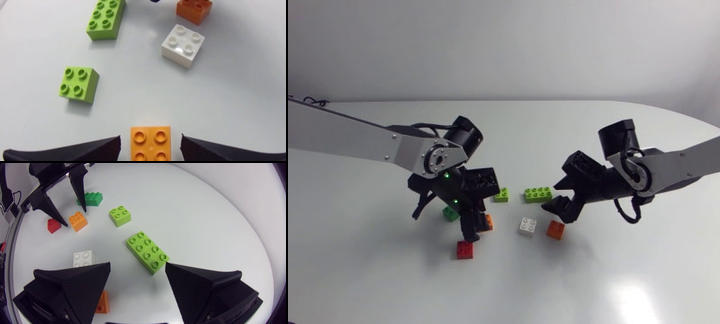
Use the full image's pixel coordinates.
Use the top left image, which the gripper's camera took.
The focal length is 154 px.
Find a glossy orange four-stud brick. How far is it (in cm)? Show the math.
Location: (150, 146)
Endpoints: (130, 146), (170, 146)
Size in pixels = 170 − 130 = 40 px
Physical size ≈ 3.1 cm
Distance from the camera = focal length × physical size / size in pixels = 154 × 3.1 / 40 = 11.9 cm
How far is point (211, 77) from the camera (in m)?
0.142
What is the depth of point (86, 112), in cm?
14.5
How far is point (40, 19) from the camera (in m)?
0.189
